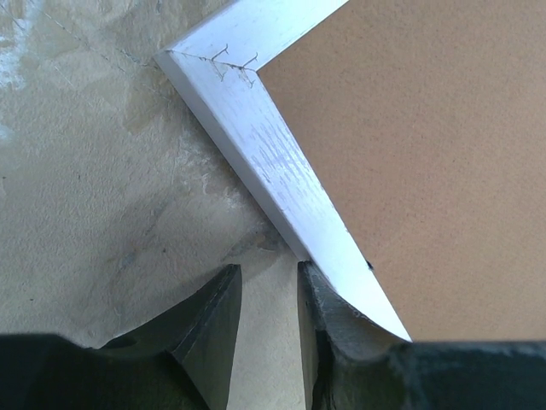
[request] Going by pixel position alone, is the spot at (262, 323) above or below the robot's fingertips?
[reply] below
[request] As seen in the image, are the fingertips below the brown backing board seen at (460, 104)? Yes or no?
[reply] yes
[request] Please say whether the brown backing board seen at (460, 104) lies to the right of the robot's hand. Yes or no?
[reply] yes
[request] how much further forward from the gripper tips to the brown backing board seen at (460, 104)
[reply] 2.4in
